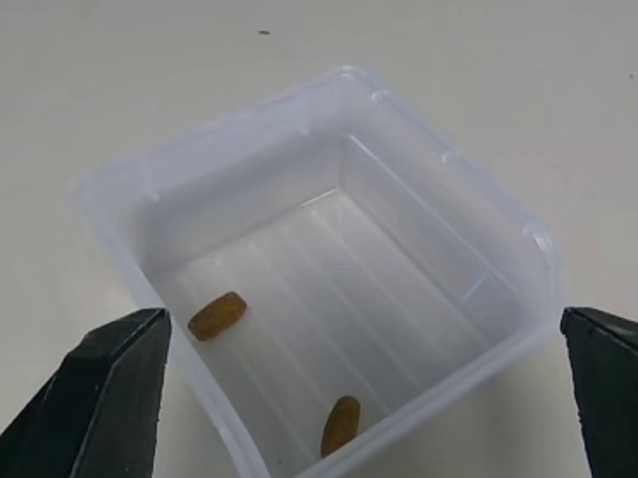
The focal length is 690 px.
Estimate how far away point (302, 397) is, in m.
0.179
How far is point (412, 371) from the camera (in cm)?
18.5
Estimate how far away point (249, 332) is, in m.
0.190
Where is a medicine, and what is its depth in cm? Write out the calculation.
Position in the image: (225, 311)
Opposite edges: (193, 334), (241, 298)
Size in pixels = sqrt((241 - 193)^2 + (334 - 298)^2) = 60 px
True size: about 1.6 cm
Depth = focal length * true size / size in pixels = 690 * 1.6 / 60 = 18.4 cm
